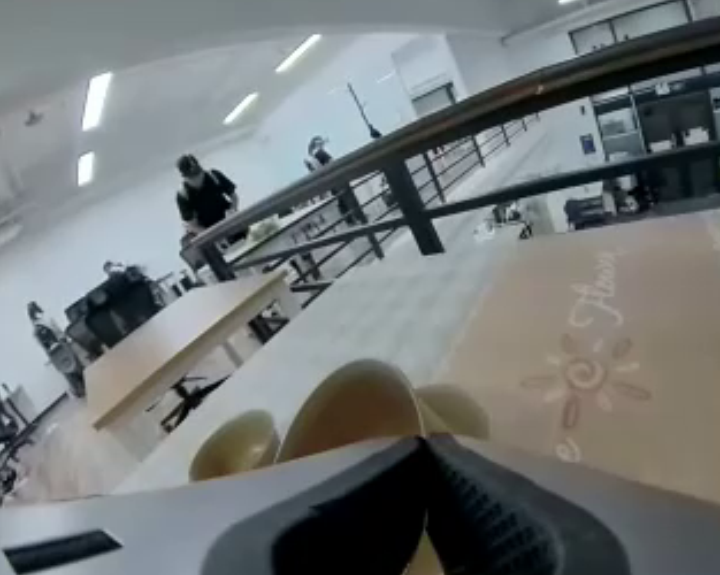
When you look at this photo, can you tell me which of the two, the surface at column 113, row 362 or the surface at column 688, row 486, is positioned farther away from the camera that took it?
The surface at column 113, row 362.

Where along the depth axis is the surface at column 500, row 428, counting from the camera?
27.3 cm.

How much further away from here is the surface at column 629, row 143 than the larger bowl seen at column 343, row 415?
481.0 cm.

